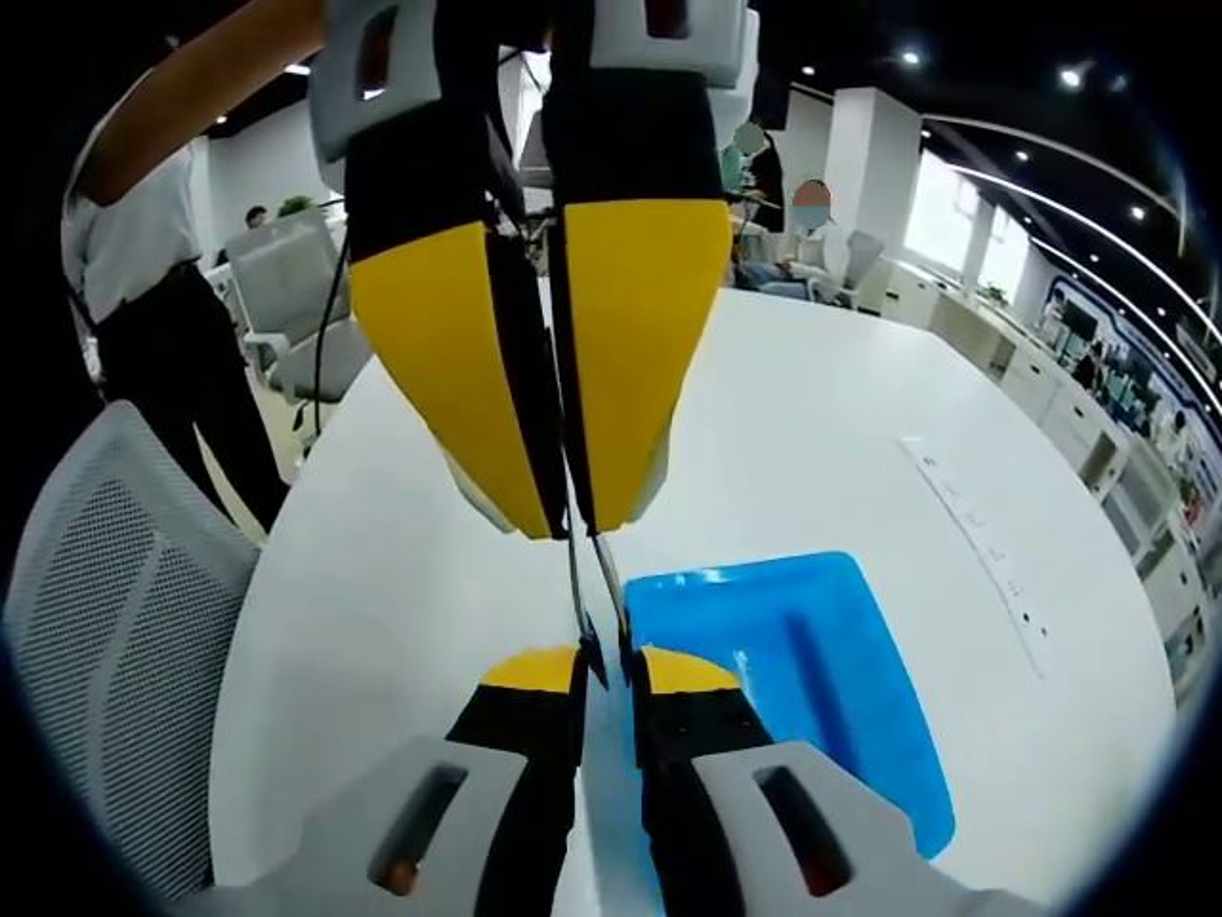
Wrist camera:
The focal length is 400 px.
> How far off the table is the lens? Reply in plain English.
The camera is 19.6 cm above the table.
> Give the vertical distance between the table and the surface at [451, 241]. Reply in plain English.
The surface at [451, 241] is 18.7 cm above the table.
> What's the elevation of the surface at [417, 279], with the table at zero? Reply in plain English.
The surface at [417, 279] is 18.2 cm above the table.
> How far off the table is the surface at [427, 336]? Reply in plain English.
The surface at [427, 336] is 17.5 cm above the table.
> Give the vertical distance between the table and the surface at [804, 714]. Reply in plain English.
Relative to the table, the height of the surface at [804, 714] is 0.0 cm.
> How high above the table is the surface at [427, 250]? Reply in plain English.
Relative to the table, the height of the surface at [427, 250] is 18.6 cm.
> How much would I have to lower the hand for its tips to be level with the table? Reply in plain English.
To bring its tips level with the table, the hand must descend 6.6 cm.
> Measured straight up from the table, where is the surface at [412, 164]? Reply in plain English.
Relative to the table, the height of the surface at [412, 164] is 19.8 cm.
